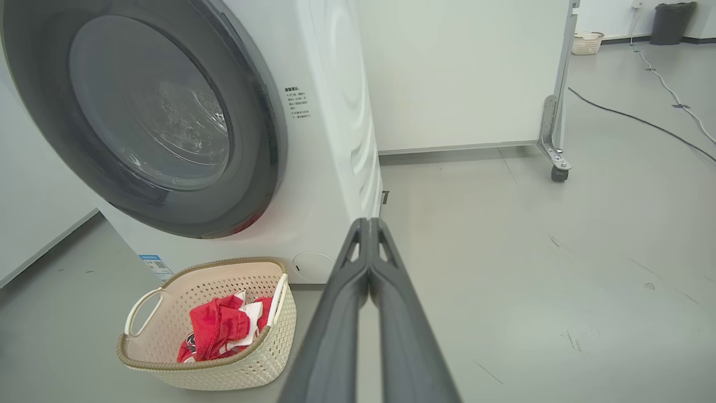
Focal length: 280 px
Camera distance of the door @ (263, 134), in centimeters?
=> The door @ (263, 134) sits about 40.0 centimeters away.
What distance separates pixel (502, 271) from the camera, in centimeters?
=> Roughly 61.3 centimeters from the viewpoint.
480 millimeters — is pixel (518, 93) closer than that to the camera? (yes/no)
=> No.
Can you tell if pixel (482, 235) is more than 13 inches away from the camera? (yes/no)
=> Yes.
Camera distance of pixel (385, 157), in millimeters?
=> 1188 millimeters.
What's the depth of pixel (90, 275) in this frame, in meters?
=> The depth is 0.881 meters.
